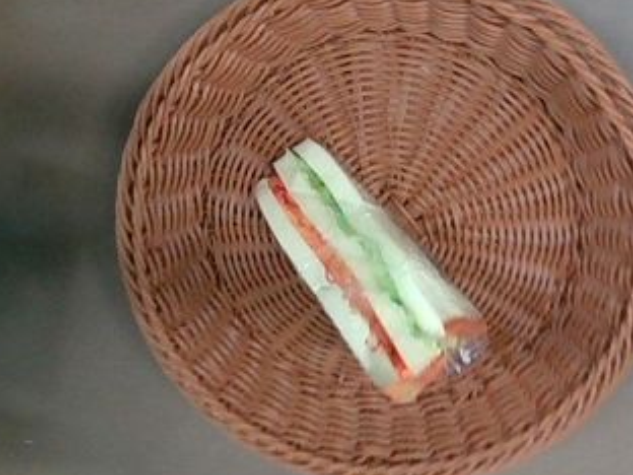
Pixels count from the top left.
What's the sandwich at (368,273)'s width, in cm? 5.5
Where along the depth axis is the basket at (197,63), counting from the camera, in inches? 15.6
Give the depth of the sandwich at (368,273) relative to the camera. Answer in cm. 38.3
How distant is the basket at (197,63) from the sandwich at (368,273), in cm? 13.7
